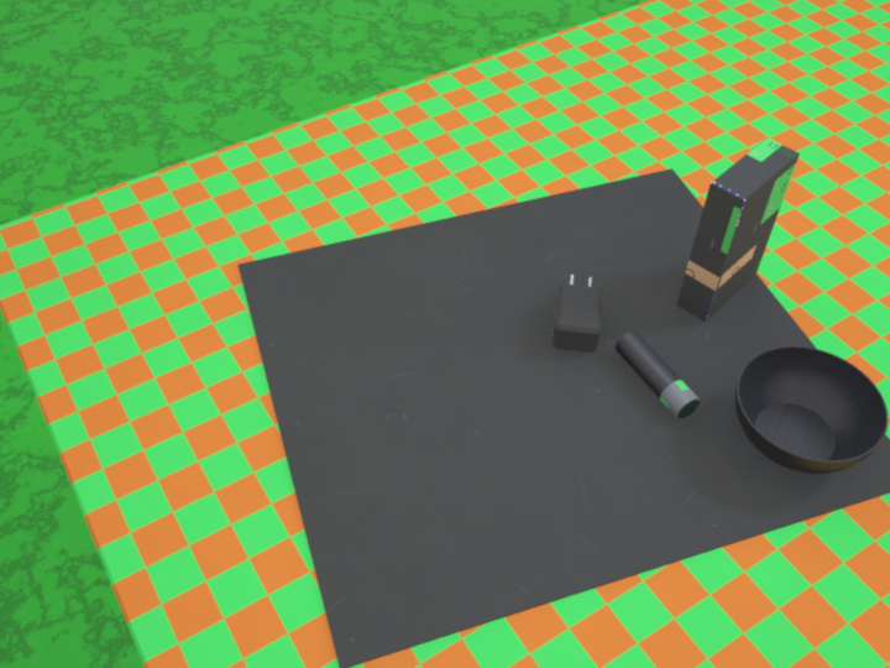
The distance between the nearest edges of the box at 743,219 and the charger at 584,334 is 6 cm.
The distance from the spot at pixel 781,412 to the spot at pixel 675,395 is 7 cm.
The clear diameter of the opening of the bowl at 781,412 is 8 cm.
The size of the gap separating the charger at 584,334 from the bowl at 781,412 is 9 cm.
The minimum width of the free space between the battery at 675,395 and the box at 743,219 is 5 cm.
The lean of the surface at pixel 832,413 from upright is 46 degrees.
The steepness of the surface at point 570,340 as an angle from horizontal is 90 degrees.
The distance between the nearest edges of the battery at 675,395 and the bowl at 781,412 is 2 cm.
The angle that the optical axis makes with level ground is 48 degrees.
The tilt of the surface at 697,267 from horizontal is 90 degrees.
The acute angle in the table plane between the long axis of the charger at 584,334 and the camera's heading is 9 degrees.
